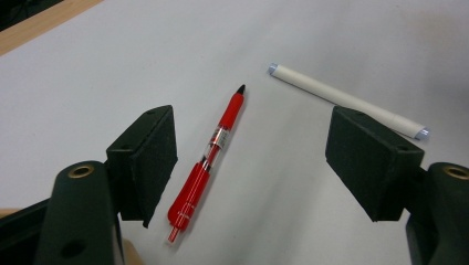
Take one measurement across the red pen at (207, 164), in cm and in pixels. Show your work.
Physical size: about 12.3 cm
Endpoints: (169, 234), (244, 101)
Size in pixels = sqrt((244 - 169)^2 + (234 - 101)^2) = 153 px
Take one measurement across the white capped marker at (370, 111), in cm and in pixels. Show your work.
Physical size: about 14.5 cm
Endpoints: (270, 66), (427, 137)
Size in pixels = sqrt((427 - 270)^2 + (137 - 66)^2) = 172 px
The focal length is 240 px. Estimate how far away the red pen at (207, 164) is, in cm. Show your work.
Depth = focal length * physical size / size in pixels = 240 * 12.3 / 153 = 19.3 cm
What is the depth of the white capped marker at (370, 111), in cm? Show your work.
Depth = focal length * physical size / size in pixels = 240 * 14.5 / 172 = 20.2 cm
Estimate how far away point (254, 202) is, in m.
0.17
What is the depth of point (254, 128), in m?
0.21
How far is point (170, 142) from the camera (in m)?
0.10
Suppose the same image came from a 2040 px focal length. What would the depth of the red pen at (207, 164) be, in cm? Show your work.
Depth = focal length * physical size / size in pixels = 2040 * 12.3 / 153 = 164.0 cm
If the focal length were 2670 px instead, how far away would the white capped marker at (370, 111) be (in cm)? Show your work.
Depth = focal length * physical size / size in pixels = 2670 * 14.5 / 172 = 225.1 cm
